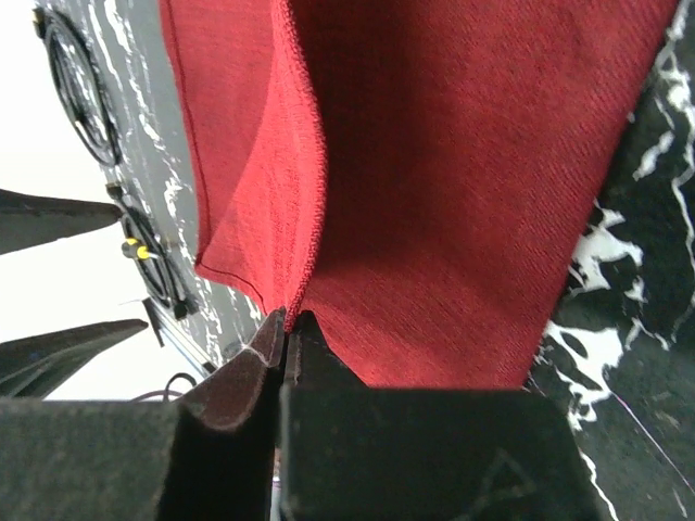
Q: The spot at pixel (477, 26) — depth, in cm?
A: 12.7 cm
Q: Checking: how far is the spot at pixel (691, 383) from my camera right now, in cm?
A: 13.0 cm
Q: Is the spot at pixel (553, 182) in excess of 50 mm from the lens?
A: Yep
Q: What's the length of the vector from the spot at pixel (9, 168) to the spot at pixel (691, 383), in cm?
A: 65.2 cm
